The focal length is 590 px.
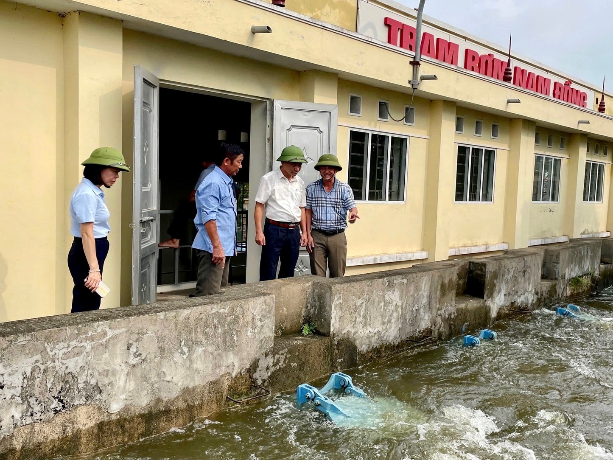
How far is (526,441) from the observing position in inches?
180

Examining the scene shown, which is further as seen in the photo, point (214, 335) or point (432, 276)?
point (432, 276)

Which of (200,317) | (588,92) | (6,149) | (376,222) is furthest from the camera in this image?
(588,92)

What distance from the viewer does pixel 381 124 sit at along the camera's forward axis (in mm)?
9349

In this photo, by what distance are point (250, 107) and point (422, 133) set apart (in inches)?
121

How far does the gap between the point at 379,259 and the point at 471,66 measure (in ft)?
14.7

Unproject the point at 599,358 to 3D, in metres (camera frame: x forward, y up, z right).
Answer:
(7.02, -1.55, 3.55)

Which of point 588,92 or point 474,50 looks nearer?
point 474,50

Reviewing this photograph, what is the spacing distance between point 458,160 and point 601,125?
6.19 m

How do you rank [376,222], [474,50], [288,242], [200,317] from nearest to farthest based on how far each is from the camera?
[200,317]
[288,242]
[376,222]
[474,50]

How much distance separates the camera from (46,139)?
559 centimetres

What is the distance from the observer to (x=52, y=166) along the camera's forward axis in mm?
5628

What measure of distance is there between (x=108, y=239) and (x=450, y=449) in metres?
3.61

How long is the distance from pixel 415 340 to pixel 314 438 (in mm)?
2811

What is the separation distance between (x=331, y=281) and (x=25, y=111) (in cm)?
323

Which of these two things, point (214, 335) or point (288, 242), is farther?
point (288, 242)

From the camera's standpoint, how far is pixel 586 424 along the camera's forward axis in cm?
502

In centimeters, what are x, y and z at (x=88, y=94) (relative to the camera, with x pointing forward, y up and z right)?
(560, 126, -202)

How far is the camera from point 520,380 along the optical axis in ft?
19.9

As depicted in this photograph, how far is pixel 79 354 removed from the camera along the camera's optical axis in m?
3.84

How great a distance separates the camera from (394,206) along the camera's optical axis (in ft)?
32.0

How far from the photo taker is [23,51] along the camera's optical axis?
5.41 m

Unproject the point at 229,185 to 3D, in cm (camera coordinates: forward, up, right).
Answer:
(574, 43, -74)
